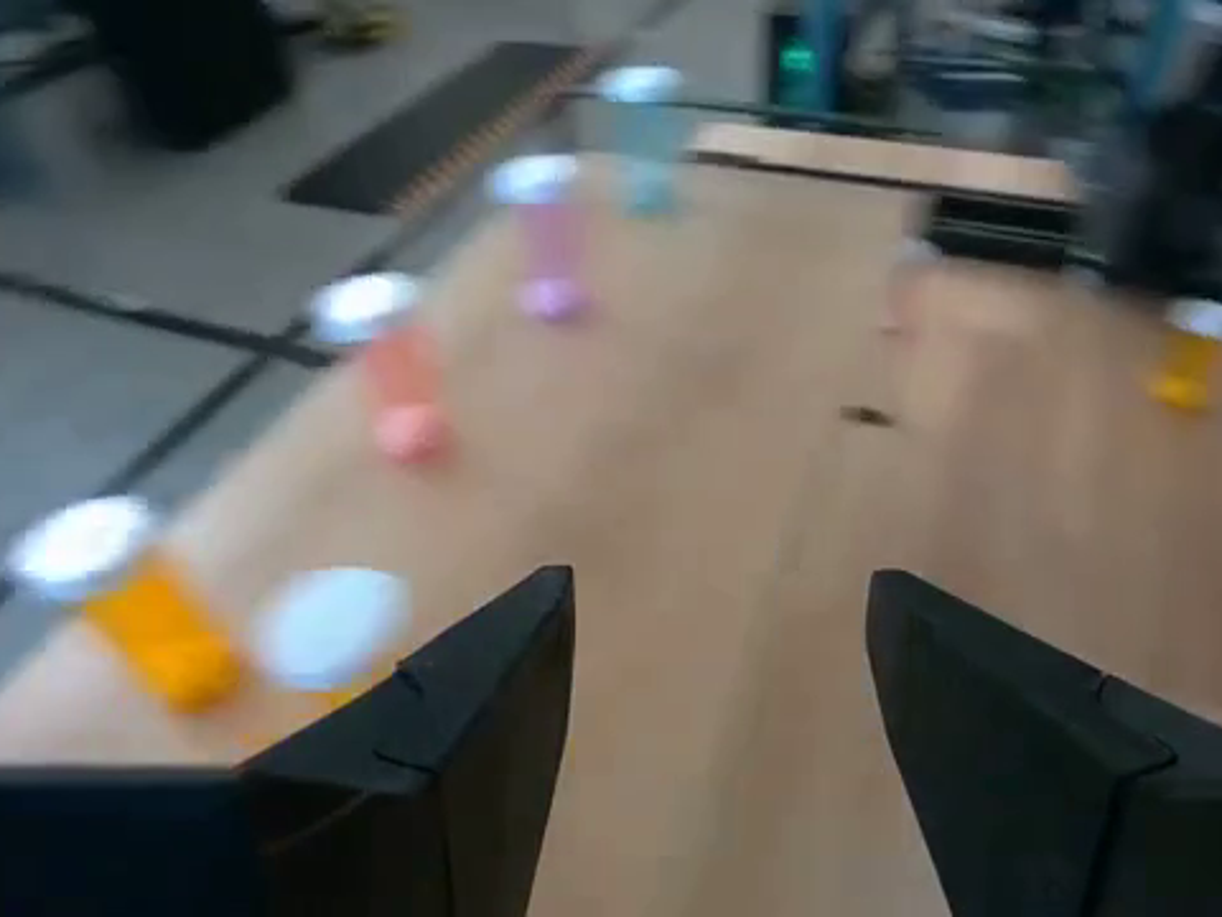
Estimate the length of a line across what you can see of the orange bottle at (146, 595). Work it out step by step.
Real size ~ 6.2 cm
Opposite edges: (50, 517), (237, 670)
Apparent size = sqrt((237 - 50)**2 + (670 - 517)**2) = 242 px
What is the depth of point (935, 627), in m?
0.087
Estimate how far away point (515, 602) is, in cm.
9.2
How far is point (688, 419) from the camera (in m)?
0.295
